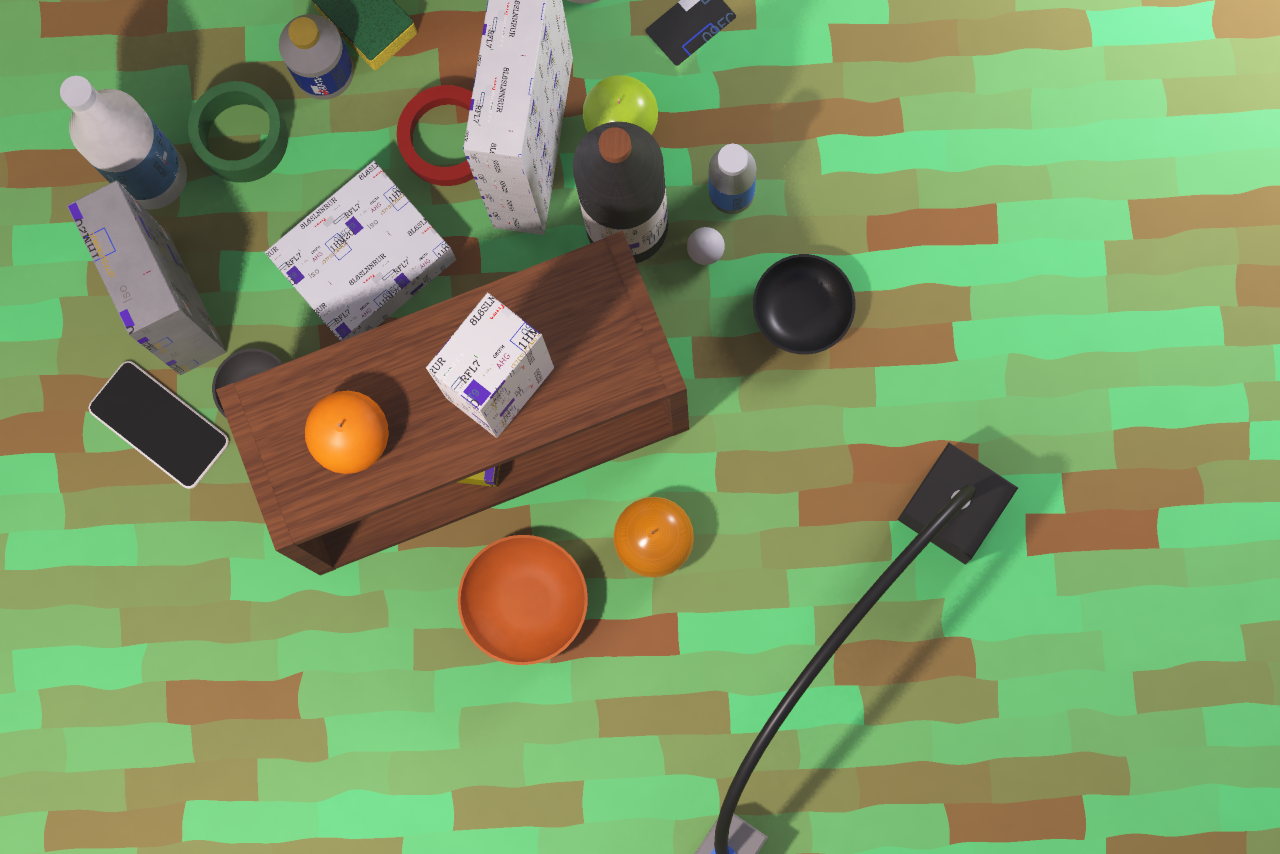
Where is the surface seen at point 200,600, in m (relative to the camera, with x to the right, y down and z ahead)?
(-0.458, 0.181, 2.412)

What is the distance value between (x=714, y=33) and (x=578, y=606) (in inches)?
24.98

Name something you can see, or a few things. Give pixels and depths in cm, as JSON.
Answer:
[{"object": "bottle", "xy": [316, 56], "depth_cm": 239.0}, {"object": "box", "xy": [519, 110], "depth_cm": 216.7}]

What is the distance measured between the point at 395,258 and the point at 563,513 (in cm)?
31.8

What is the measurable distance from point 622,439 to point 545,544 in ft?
0.449

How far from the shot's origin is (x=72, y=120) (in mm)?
2282

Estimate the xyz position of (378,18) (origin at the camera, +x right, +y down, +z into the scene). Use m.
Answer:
(-0.278, -0.435, 2.463)

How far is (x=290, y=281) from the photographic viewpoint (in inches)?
94.73

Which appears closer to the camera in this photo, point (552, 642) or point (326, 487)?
point (326, 487)

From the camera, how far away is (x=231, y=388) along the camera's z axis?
7.189 ft

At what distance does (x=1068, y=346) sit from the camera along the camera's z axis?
7.958 ft

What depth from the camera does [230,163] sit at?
2435 millimetres

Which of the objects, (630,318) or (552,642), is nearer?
(630,318)

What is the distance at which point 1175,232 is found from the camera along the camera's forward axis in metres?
2.441

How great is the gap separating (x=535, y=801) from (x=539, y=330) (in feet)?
1.663

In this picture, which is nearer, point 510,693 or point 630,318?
point 630,318

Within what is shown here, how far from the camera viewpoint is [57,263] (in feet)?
8.116

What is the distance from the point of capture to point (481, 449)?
2.175 meters
